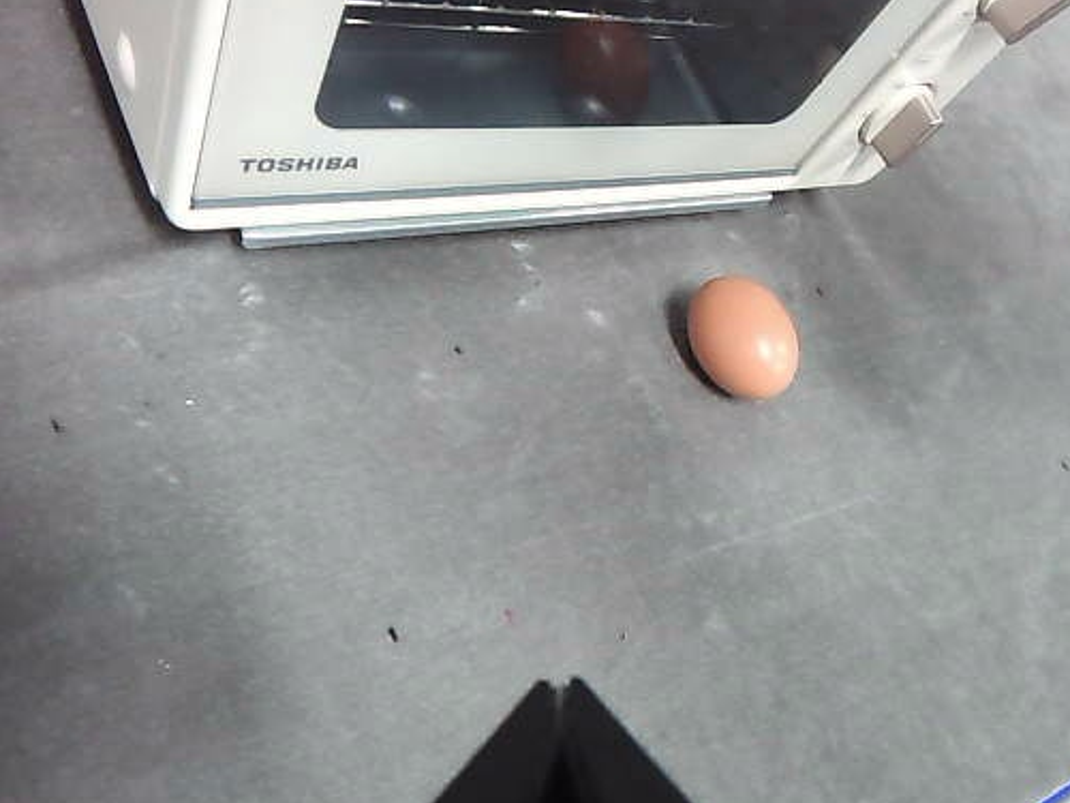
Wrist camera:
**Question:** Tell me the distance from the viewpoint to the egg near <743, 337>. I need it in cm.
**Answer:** Somewhere near 42.5 cm.

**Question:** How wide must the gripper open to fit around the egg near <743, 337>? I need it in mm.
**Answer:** roughly 48 mm

